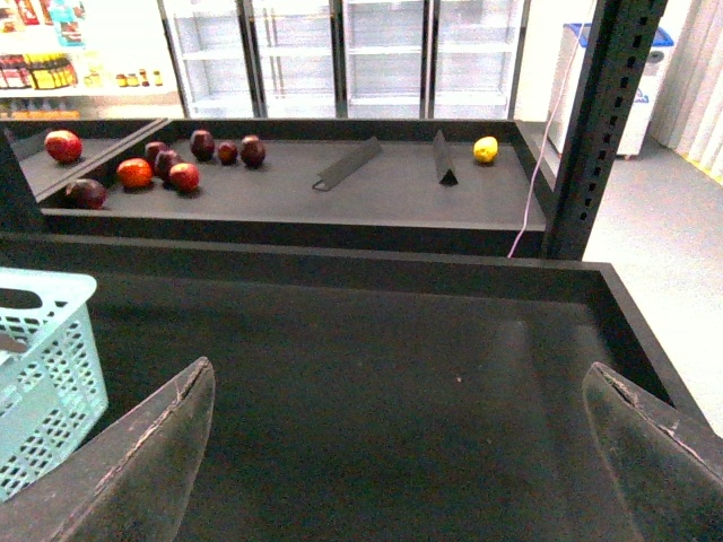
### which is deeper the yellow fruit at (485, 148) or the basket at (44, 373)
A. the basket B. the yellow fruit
B

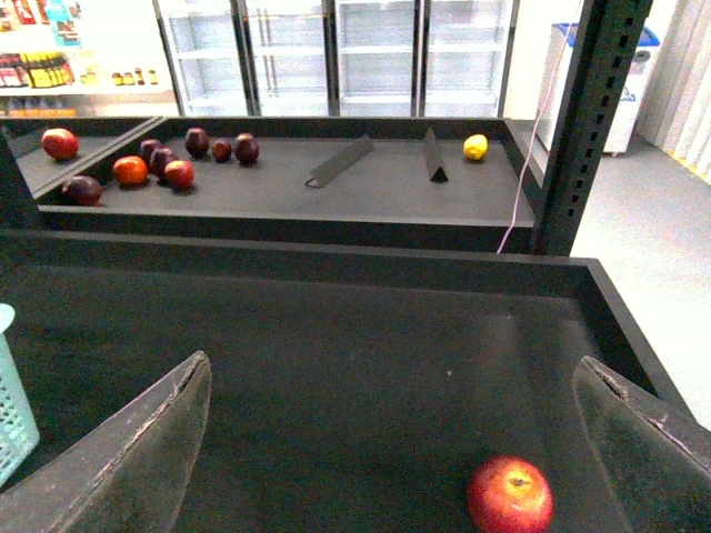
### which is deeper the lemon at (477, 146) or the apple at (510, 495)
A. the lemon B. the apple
A

